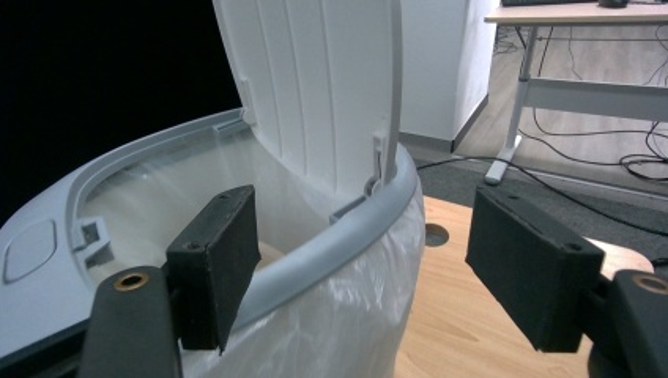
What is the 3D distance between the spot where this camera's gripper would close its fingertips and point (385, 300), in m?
0.05

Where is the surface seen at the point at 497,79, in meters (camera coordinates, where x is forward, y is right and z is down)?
(2.713, 1.303, -0.869)

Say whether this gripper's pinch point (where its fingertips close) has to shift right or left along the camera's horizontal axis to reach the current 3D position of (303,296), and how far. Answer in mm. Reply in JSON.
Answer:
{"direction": "left", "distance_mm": 20}

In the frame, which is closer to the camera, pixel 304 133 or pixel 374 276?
pixel 374 276

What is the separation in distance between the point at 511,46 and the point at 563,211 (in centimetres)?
260.7

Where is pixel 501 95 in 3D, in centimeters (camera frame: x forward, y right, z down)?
(245.3, 121.2, -67.2)

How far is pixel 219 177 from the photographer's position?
279 millimetres

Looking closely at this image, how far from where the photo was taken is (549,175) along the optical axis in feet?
5.28

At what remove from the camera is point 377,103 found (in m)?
0.15

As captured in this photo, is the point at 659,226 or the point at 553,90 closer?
the point at 659,226

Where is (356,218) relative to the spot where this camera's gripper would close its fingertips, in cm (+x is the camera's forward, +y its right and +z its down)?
(3.5, 0.1, 0.6)

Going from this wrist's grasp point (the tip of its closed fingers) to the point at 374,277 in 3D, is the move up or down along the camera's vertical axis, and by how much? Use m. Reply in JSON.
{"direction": "down", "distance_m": 0.030}

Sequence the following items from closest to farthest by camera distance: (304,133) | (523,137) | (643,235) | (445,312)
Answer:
(304,133)
(445,312)
(643,235)
(523,137)

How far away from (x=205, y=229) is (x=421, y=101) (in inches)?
72.89

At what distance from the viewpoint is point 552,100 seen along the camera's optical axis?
5.238 ft

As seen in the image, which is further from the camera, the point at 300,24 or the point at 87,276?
the point at 300,24

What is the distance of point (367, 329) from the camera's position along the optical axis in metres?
0.13

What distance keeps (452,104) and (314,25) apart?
1725 millimetres

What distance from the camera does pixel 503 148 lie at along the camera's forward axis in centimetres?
178.5

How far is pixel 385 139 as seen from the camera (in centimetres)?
15.4

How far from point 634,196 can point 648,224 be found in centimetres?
18.1

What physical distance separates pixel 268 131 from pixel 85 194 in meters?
0.12

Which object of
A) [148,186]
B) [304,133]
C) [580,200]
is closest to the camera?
[304,133]

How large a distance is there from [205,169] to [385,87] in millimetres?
182

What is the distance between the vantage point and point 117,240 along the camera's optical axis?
23.1 cm

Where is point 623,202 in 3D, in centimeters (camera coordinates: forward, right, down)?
(142.2, 121.3, 5.8)

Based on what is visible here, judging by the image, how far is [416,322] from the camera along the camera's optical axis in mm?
380
